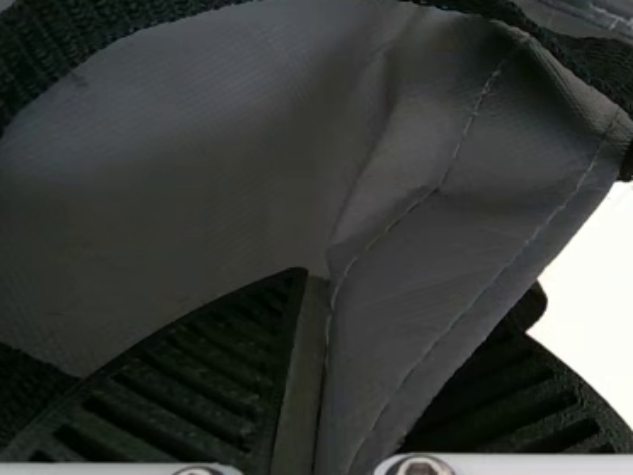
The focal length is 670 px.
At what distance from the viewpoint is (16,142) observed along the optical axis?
26.2cm

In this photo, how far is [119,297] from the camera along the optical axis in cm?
24.7

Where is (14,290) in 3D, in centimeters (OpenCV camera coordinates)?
(-11.0, 1.9, 25.8)

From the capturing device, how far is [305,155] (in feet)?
0.939

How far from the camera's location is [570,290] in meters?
0.357

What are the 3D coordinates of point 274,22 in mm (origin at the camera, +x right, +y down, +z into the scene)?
(-17, -93, 290)

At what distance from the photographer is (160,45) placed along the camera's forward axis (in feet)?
0.859

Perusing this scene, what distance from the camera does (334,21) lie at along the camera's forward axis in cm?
29.4

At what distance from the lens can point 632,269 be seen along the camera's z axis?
36.5 centimetres

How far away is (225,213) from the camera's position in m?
0.258

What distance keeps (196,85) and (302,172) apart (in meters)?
0.055

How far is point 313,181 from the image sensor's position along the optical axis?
0.931 ft

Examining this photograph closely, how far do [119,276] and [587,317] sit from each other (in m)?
0.247

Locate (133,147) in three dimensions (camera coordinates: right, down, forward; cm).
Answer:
(-6.7, -3.3, 25.4)
